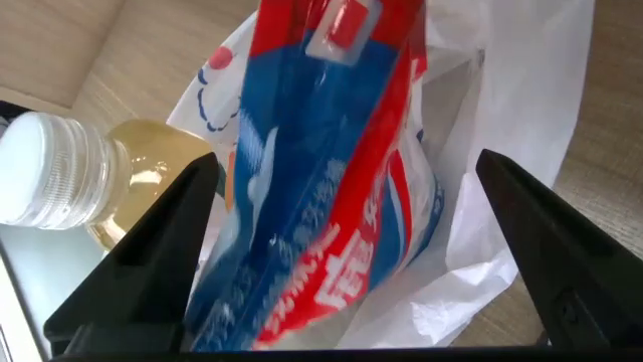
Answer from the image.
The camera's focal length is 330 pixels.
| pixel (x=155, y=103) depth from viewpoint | 0.360 metres |
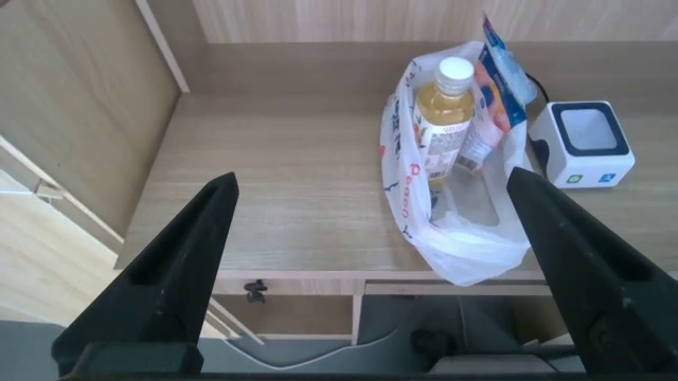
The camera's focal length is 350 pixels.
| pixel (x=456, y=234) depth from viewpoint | 0.334 metres |
